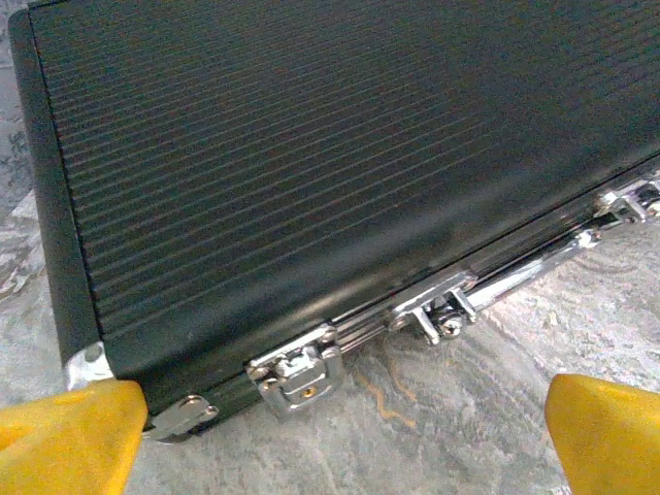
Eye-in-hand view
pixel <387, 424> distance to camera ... 14.7 cm.
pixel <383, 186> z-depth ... 11.7 cm.
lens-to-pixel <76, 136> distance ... 13.2 cm.
